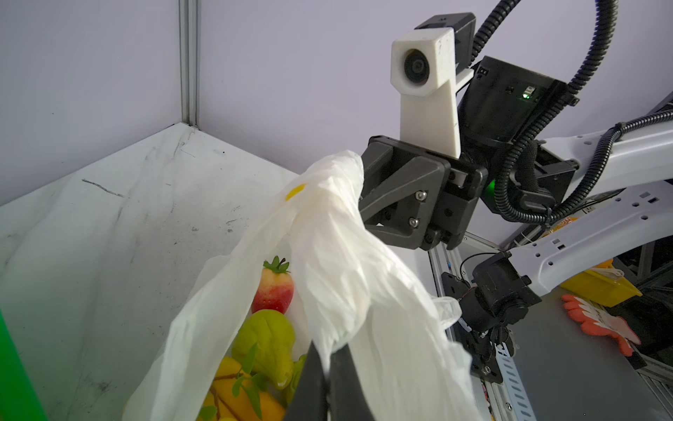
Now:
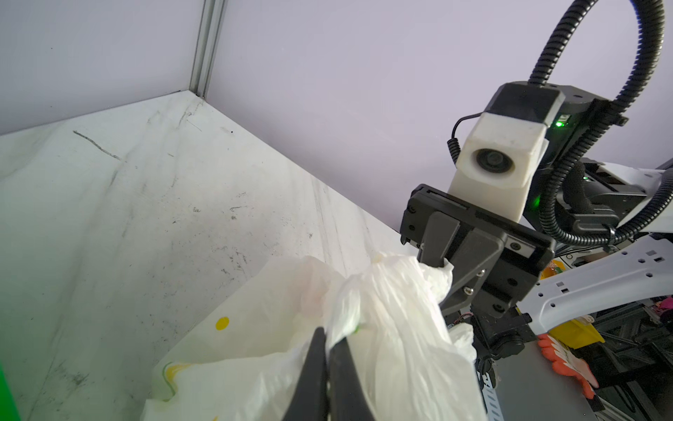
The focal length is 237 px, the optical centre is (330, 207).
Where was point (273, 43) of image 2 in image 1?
[247, 61]
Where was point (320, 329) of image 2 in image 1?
moved
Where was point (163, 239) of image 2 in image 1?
[166, 260]
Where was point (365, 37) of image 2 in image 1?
[330, 36]
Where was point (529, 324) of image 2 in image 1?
[529, 286]
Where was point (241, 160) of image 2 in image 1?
[234, 177]
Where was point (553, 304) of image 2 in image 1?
[551, 262]
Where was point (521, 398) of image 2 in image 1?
[544, 364]
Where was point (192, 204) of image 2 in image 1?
[191, 224]
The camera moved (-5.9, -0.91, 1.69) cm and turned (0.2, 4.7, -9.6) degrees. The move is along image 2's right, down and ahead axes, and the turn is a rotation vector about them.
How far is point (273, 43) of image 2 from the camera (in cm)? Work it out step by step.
Match in image 1: (247, 61)
Lens distortion: small, but non-square pixels can throw off triangulation
Estimated depth ~ 54.1 cm
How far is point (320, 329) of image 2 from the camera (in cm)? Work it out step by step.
Match in image 1: it moved, so can't triangulate
Estimated depth ~ 9.1 cm
